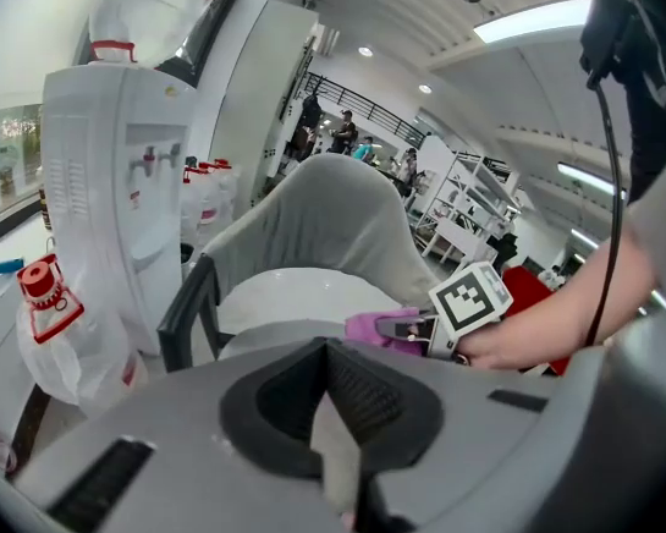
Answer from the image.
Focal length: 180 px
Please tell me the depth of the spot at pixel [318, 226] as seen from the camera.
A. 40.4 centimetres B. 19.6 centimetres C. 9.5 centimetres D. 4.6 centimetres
A. 40.4 centimetres
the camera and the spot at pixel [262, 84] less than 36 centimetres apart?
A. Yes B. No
B. No
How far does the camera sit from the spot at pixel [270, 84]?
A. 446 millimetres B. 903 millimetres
B. 903 millimetres
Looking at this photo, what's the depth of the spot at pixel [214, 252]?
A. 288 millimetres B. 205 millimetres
B. 205 millimetres
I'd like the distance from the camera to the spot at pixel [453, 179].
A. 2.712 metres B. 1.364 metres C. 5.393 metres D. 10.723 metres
A. 2.712 metres
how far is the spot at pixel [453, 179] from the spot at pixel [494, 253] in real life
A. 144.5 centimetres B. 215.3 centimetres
A. 144.5 centimetres
